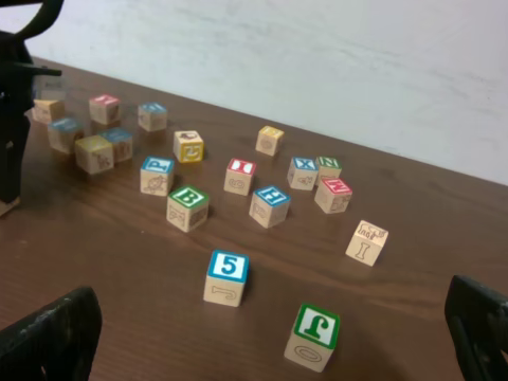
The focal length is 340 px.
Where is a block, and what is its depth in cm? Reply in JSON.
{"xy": [311, 344], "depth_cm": 23.6}
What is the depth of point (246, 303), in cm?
28.4
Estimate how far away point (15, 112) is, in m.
0.26
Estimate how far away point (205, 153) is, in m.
0.47
